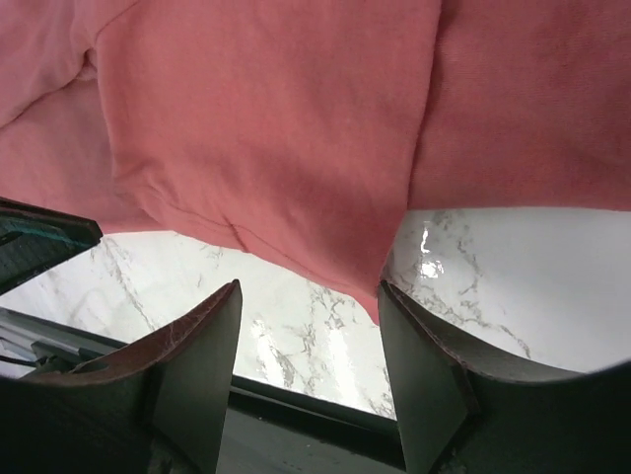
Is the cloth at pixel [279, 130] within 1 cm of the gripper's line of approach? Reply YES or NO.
NO.
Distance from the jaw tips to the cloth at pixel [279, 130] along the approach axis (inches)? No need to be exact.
3 in forward.
